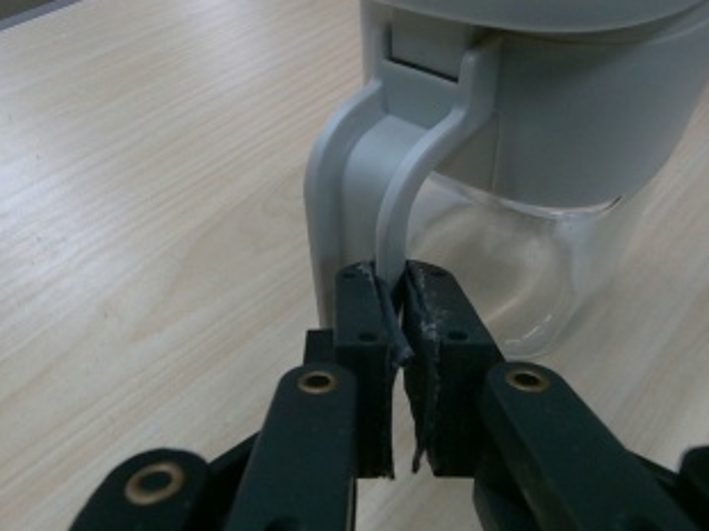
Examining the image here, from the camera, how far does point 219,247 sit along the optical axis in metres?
0.20

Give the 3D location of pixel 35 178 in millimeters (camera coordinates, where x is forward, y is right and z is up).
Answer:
(254, -166, 45)

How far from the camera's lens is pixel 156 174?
0.24m

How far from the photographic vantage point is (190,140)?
262 mm

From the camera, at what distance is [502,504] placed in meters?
0.07

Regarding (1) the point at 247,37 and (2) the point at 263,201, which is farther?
(1) the point at 247,37

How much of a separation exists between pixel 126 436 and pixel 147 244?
0.09 m

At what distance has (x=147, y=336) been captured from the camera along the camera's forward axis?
17.9cm

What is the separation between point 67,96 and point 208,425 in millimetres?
265

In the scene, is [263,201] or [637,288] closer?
[637,288]

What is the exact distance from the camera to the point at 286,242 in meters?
0.20

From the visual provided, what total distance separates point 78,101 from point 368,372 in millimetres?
312

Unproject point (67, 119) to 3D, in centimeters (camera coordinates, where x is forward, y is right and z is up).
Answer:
(29.2, -17.1, 8.7)

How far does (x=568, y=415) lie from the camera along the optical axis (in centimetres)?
6.3

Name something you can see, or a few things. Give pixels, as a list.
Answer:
- handle (370,176)

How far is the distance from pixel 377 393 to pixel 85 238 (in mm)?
189

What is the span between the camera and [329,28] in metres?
0.34
